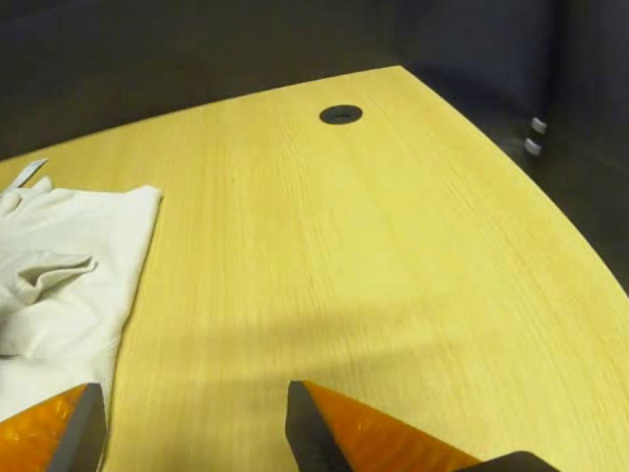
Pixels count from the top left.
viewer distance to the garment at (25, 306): 28.2 cm
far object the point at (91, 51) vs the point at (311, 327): the point at (91, 51)
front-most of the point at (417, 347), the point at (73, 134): the point at (417, 347)
